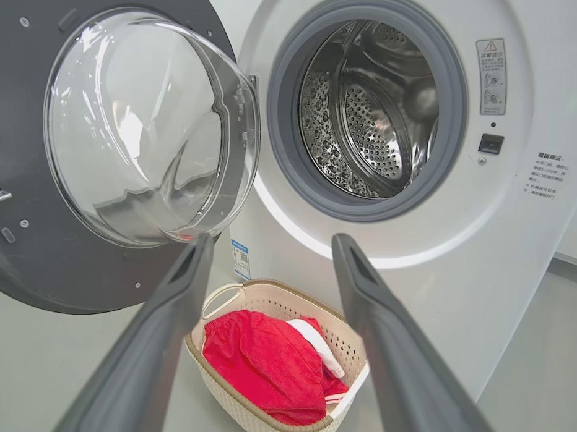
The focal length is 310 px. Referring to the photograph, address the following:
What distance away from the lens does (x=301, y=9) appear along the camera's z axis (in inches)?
18.20

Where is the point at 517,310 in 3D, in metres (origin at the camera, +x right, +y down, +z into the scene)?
(0.282, 0.117, 0.386)

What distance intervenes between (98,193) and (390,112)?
2.291 ft

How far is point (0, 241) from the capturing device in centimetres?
22.4

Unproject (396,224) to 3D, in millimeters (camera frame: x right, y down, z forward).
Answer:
(159, 12, 467)

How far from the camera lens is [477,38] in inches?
13.34

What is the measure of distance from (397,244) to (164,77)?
384 millimetres

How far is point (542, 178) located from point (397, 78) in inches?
19.52

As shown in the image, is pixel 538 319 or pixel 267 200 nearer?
pixel 267 200

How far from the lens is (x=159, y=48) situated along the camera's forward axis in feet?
1.053

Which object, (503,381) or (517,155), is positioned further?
(503,381)

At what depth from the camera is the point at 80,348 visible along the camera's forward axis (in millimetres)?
602

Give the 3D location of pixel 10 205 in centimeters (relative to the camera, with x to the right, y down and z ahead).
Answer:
(-22.8, -1.0, 22.8)

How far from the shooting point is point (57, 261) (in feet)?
0.883

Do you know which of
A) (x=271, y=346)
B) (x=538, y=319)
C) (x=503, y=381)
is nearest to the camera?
(x=271, y=346)

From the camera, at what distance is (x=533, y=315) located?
2.459 feet

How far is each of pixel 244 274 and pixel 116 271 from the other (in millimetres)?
440

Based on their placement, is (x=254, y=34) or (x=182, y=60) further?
(x=254, y=34)

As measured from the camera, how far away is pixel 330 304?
1.910 ft

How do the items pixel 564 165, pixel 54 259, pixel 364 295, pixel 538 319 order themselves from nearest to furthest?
pixel 364 295 < pixel 54 259 < pixel 564 165 < pixel 538 319

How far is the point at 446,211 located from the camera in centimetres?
41.7

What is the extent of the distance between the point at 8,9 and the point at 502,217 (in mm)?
504

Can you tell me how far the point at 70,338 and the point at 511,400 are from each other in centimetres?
90.6
